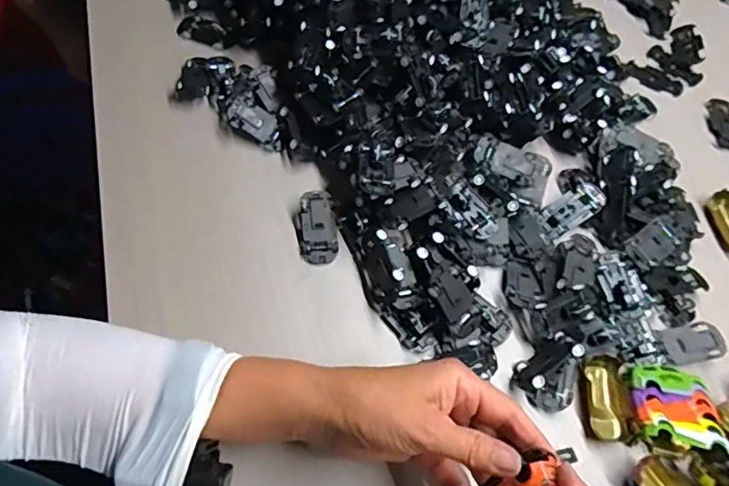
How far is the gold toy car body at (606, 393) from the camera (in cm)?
42.4
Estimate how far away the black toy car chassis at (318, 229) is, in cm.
47.3
